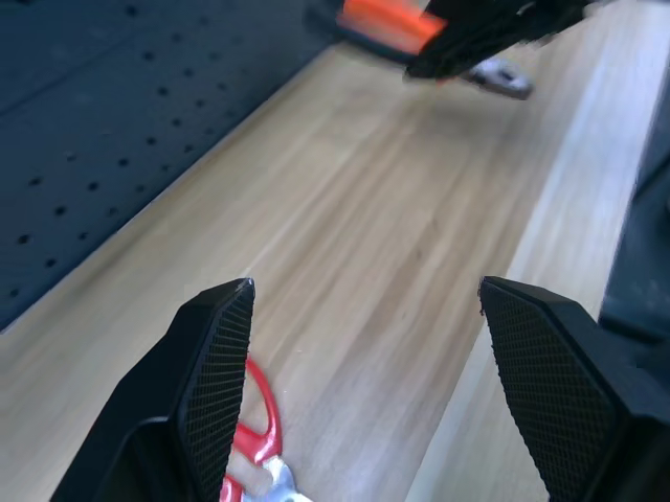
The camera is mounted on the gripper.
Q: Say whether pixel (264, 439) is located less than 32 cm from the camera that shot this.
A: yes
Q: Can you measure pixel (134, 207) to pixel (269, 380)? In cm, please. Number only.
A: 16.2
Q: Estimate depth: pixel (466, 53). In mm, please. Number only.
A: 228
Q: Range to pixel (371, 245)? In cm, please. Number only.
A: 26.2
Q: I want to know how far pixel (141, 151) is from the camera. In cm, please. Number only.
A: 27.4
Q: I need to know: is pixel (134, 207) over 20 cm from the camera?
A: yes
